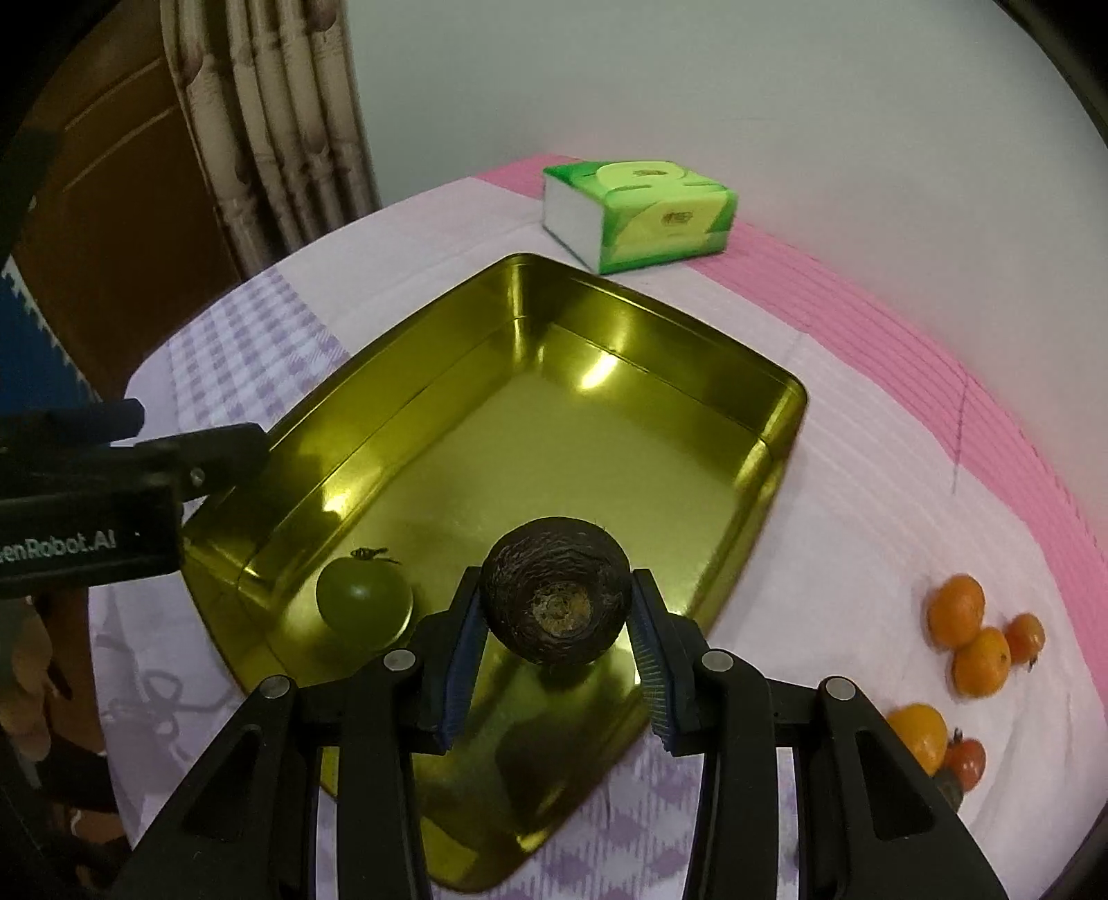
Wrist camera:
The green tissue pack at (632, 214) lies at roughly 25.0 cm from the camera.
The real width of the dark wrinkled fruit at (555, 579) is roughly 3.8 cm.
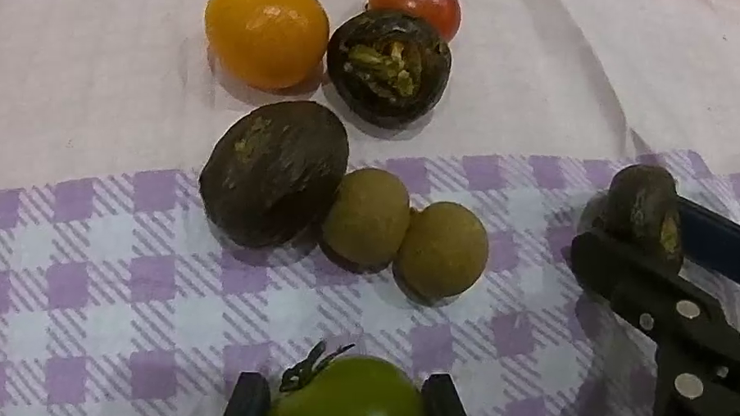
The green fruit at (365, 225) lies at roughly 12.4 cm from the camera.
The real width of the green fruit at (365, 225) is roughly 1.9 cm.
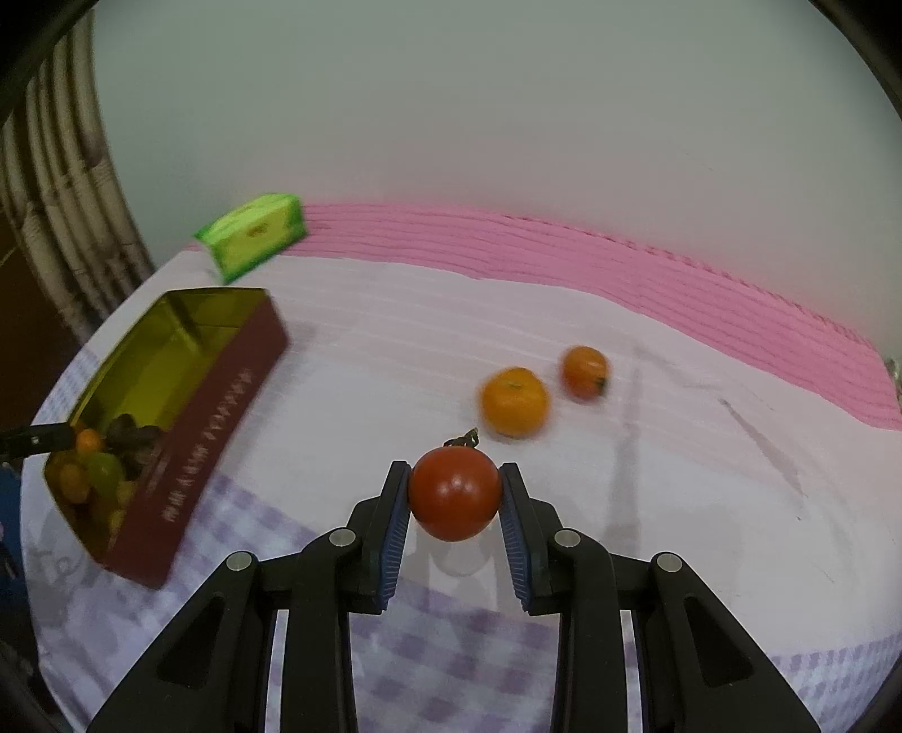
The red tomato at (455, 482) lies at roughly 9.9 cm from the camera.
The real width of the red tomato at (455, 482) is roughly 2.9 cm.
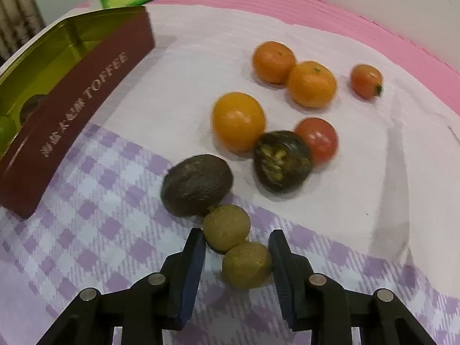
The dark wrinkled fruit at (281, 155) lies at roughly 12.1 cm from the camera.
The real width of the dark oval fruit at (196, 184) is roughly 3.9 cm.
